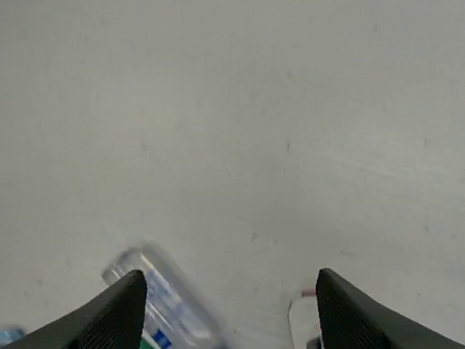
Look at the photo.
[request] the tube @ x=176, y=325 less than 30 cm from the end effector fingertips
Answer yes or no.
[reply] Yes.
